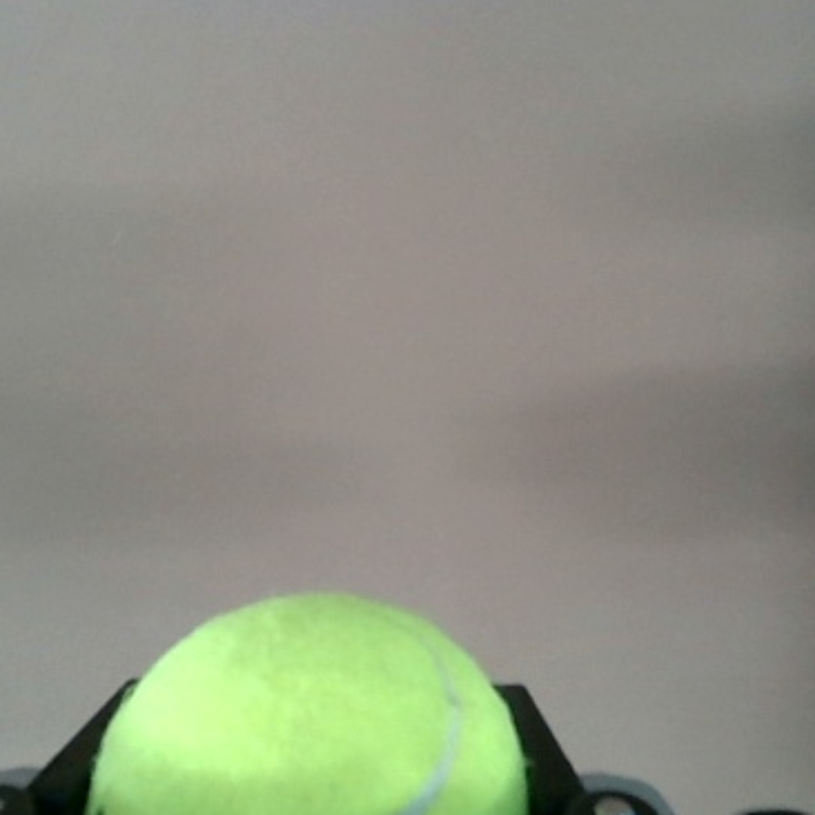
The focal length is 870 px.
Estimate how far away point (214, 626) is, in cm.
13.4
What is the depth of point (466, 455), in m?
0.327
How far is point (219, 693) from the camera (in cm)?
11.8
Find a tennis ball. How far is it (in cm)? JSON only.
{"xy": [310, 771], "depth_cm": 10.7}
